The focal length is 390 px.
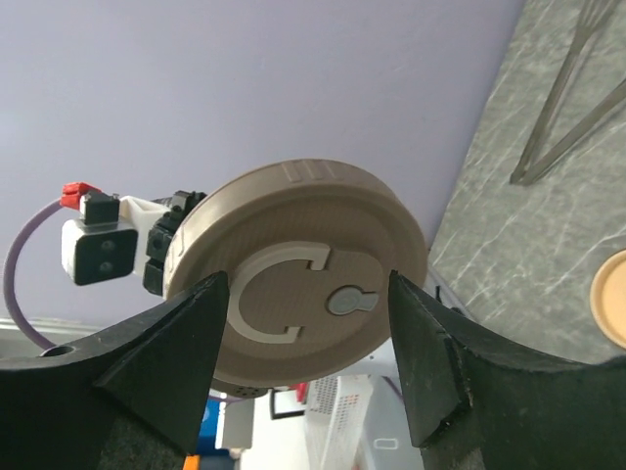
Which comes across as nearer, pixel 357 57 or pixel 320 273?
pixel 320 273

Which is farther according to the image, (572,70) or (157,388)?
(572,70)

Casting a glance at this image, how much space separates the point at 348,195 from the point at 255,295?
0.056 m

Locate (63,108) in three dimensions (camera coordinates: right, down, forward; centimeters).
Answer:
(-44.1, -21.4, 65.3)

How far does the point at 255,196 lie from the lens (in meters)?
0.132

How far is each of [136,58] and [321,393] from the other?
971mm

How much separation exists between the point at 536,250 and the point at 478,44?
0.396m

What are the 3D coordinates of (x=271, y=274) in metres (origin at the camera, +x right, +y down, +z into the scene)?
(-0.019, 0.017, 0.153)

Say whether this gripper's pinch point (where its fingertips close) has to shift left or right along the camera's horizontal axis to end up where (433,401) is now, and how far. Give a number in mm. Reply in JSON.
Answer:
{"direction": "right", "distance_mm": 31}

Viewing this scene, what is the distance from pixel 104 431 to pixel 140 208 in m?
0.229

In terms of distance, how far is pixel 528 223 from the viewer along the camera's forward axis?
56.4 cm

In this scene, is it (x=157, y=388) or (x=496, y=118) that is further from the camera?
(x=496, y=118)

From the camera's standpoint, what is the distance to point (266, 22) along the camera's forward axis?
636 mm

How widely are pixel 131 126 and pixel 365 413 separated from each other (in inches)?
33.48

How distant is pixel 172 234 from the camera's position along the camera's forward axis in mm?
246

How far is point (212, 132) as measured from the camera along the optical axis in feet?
2.299

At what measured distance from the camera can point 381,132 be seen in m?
0.740

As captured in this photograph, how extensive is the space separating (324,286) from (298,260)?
1.9 centimetres

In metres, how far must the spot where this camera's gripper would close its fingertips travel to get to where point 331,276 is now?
0.015

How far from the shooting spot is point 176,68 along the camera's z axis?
25.51 inches

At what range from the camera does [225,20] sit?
62.7 cm

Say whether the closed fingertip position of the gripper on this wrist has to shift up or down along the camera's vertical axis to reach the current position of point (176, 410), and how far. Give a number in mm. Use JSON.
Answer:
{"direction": "down", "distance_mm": 27}

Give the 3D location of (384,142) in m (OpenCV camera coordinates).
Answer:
(0.126, -0.176, 0.749)

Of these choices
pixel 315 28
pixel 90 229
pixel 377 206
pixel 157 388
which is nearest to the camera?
pixel 157 388

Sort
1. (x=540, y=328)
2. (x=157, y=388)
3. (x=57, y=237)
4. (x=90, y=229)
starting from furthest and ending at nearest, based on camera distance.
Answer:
(x=57, y=237), (x=540, y=328), (x=90, y=229), (x=157, y=388)

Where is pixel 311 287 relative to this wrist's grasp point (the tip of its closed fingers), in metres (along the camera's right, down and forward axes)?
(0.002, 0.004, 0.013)

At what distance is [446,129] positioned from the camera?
751mm
